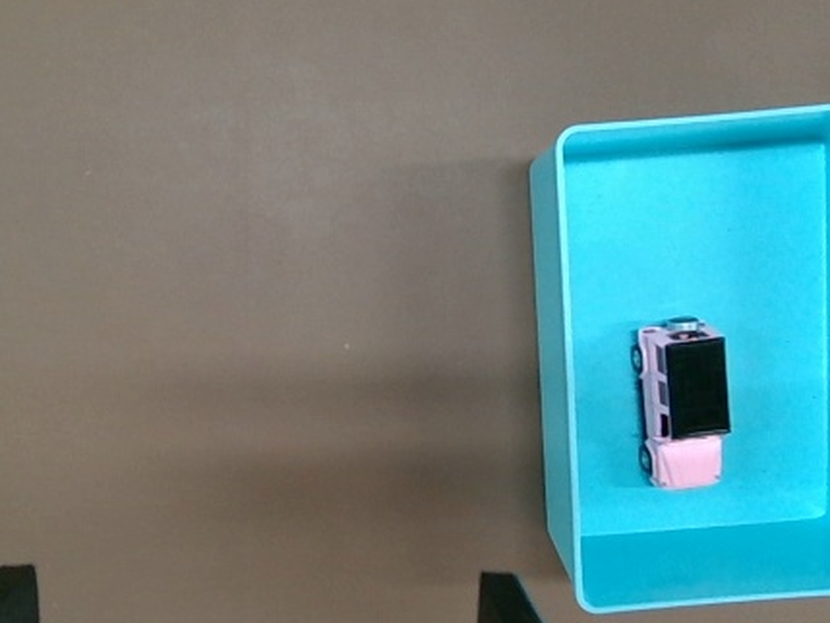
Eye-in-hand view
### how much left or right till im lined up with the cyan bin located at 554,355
Right: 182 mm.

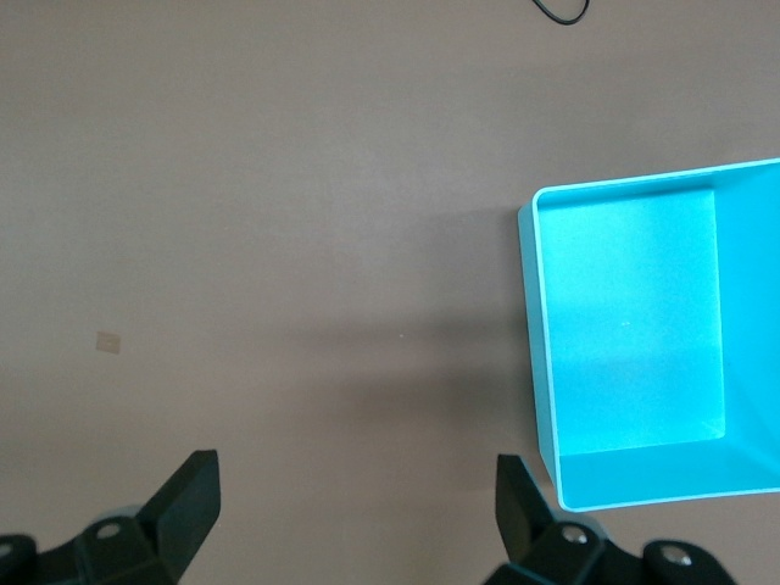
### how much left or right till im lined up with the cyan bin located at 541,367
Right: 164 mm.

